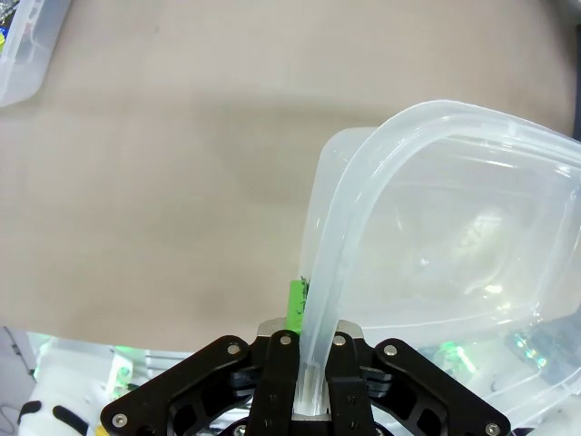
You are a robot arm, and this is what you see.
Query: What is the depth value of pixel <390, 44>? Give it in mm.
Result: Approximately 282mm
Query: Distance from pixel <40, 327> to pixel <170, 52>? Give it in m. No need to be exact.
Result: Approximately 0.35m
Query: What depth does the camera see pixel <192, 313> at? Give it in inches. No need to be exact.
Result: Approximately 13in
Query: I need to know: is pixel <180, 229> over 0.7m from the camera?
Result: No
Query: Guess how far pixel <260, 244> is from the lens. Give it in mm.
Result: Approximately 325mm
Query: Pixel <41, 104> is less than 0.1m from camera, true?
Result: No
